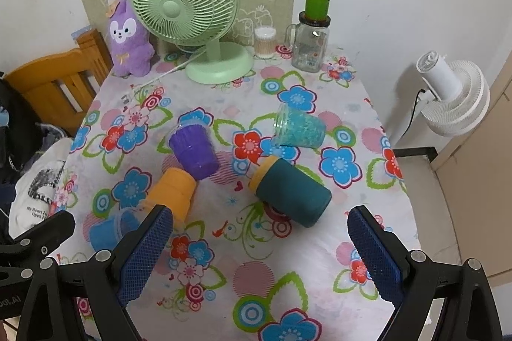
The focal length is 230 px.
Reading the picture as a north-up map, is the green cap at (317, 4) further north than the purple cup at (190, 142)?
yes
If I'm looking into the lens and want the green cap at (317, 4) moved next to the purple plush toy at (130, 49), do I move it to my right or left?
right
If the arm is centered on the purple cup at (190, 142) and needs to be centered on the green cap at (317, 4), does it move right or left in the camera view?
right
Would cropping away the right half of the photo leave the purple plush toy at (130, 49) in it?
yes
